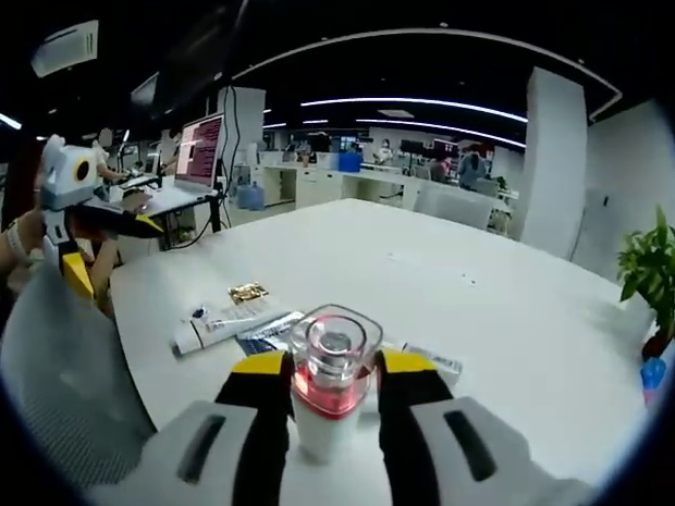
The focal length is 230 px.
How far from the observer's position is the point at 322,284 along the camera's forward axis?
0.439 meters

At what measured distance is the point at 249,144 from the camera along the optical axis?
3.573 m

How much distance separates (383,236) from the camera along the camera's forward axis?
0.705 metres

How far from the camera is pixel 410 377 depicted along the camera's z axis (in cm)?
8.0

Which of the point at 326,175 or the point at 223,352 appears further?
the point at 326,175

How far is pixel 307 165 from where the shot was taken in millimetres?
3123

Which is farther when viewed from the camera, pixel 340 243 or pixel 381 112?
pixel 381 112

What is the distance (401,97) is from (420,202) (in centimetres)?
397.0

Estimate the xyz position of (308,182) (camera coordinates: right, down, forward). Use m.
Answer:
(-0.393, -0.967, 3.013)

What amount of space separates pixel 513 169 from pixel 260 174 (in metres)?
5.076

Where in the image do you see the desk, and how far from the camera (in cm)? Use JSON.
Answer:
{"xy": [512, 316], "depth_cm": 35.0}

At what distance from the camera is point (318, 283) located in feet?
1.446

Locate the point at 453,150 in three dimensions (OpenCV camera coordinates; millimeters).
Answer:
(2429, -2127, 4005)

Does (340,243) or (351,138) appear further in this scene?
(351,138)

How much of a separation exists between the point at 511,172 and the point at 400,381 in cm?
545.2

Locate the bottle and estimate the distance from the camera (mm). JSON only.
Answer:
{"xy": [330, 397], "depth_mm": 97}

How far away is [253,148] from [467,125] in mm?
4677

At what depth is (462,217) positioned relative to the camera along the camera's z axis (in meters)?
1.029

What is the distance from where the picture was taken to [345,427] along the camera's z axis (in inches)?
4.12
